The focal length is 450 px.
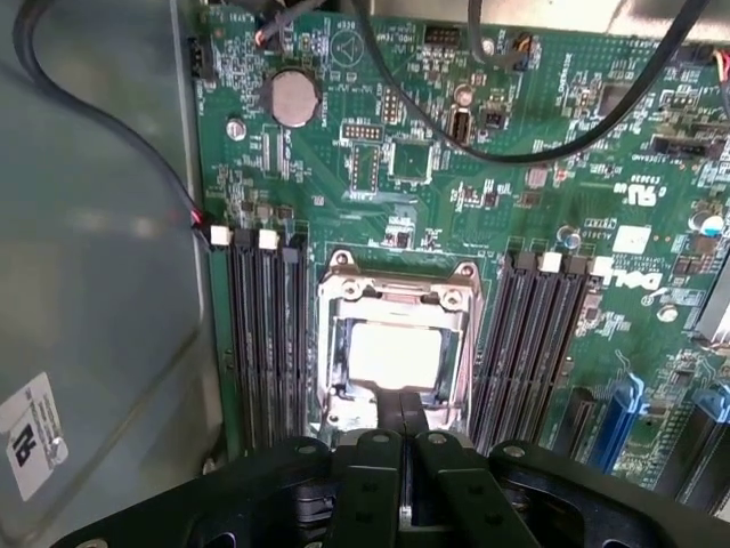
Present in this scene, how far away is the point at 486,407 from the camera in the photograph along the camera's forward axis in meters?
0.231

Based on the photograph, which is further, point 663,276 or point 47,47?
point 663,276

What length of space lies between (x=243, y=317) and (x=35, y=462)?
11.1 cm

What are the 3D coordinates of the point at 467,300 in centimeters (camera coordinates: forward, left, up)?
(20.5, -4.7, -1.0)

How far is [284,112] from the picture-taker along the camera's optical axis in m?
0.176

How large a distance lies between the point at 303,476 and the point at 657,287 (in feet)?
0.593

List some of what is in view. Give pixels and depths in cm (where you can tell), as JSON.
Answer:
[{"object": "cpu", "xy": [394, 353], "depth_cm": 21.6}, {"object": "motherboard", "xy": [513, 171]}]

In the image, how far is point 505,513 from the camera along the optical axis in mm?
76

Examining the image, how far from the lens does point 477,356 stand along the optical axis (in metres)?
0.219

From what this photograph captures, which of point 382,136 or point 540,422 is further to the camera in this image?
point 540,422

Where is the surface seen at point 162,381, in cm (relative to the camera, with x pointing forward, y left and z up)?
(18.6, 8.4, -4.3)

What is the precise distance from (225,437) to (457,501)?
21.4 centimetres

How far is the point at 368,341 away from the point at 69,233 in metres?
0.132

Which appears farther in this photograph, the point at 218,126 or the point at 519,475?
the point at 218,126

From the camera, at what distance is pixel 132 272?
6.12 inches

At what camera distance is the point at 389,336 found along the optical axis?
213 millimetres

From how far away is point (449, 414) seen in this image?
0.770 ft

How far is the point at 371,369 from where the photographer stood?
22.2cm
